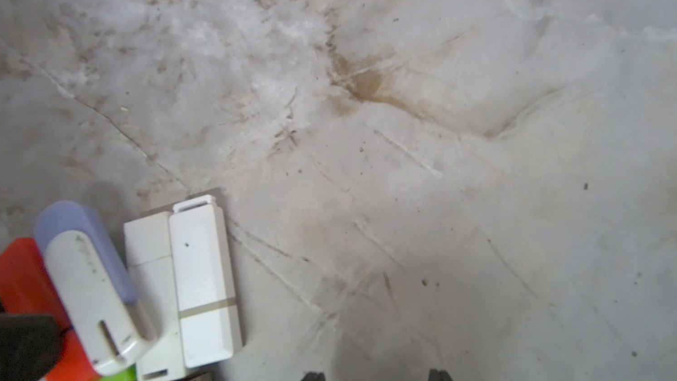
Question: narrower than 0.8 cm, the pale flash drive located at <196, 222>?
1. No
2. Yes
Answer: 1. No

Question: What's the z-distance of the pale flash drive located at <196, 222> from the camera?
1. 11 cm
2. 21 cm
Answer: 1. 11 cm

